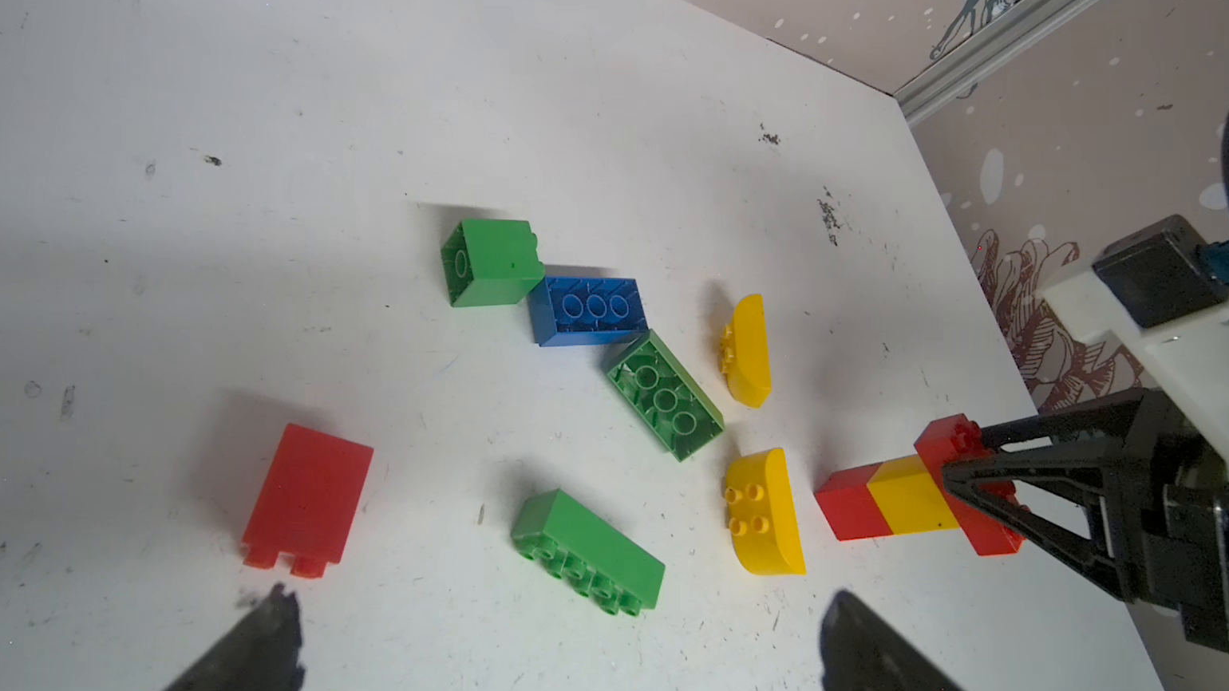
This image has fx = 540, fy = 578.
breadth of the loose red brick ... 3.1 centimeters
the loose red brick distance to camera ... 18.5 centimeters
